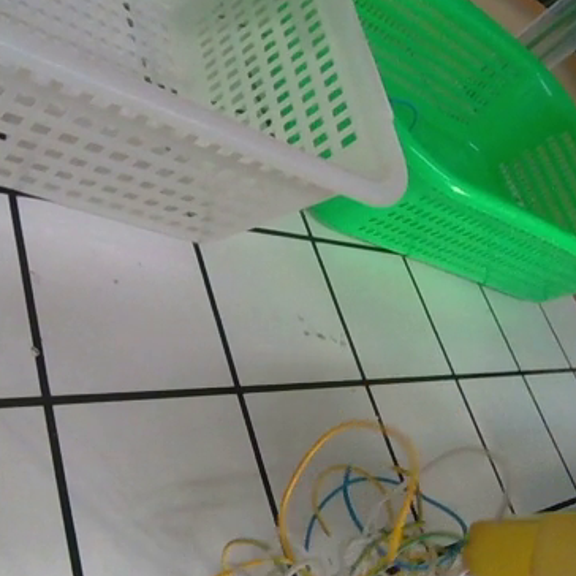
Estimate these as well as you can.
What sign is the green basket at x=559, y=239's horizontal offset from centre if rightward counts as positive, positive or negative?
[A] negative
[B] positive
B
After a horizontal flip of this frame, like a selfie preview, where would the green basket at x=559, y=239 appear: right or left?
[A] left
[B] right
A
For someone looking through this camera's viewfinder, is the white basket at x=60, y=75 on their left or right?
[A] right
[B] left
B
